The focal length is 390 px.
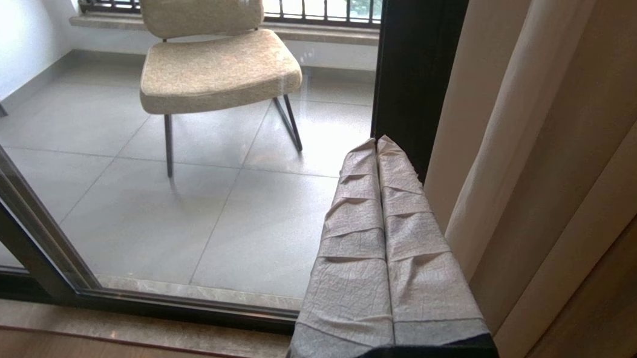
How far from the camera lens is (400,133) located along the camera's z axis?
0.664 m

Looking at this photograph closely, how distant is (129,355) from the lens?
1.192 meters

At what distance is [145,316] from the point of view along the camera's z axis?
1281 mm

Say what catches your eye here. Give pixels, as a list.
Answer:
- curtains (559, 151)

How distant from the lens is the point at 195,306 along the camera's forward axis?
123.1 centimetres

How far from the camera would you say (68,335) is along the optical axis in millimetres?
1231

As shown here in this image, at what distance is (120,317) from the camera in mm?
1279

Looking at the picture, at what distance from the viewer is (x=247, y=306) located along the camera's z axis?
119.9 cm
